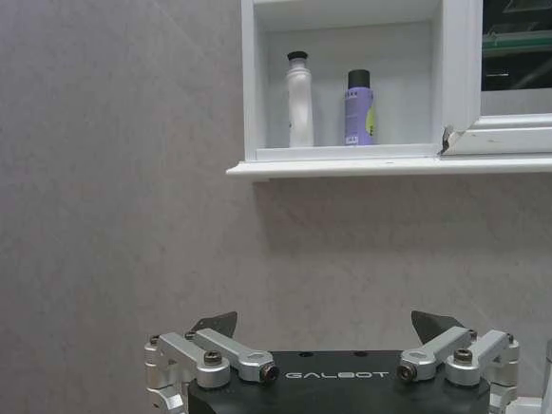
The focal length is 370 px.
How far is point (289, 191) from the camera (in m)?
0.649
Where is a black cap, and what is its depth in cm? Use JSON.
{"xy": [357, 76], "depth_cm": 56.8}
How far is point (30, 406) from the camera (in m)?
0.769
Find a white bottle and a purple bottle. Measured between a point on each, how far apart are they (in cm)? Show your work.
White bottle: at (298, 78), depth ≈ 55.8 cm
Purple bottle: at (359, 123), depth ≈ 56.9 cm
Difference across the image ≈ 11.4 cm
Depth difference = 56.9 - 55.8 = 1.1 cm
Total distance = √(difference across the image² + depth difference²) = √(11.4² + 1.1²) = 11.5 cm
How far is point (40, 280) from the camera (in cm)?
74.0
